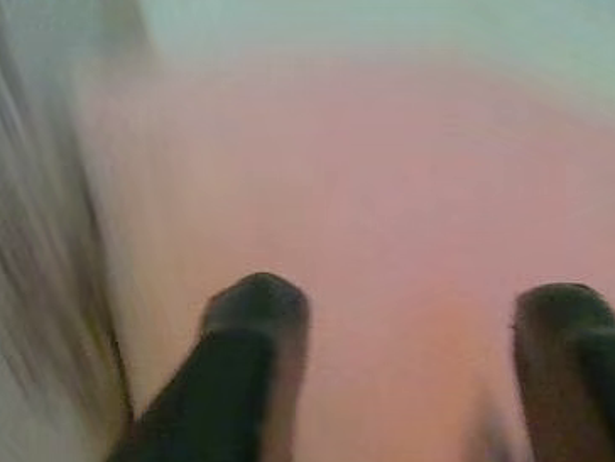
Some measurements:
The surface at (235, 354) sits 0.07 meters from the camera.
Relative to the camera, the surface at (240, 356) sits at a depth of 0.07 meters.
Comparing how far the surface at (527, 337) and the surface at (242, 357) are from the camera, the nearer is the surface at (242, 357).
Along the camera's viewing axis, the surface at (203, 349) is 0.08 meters out.
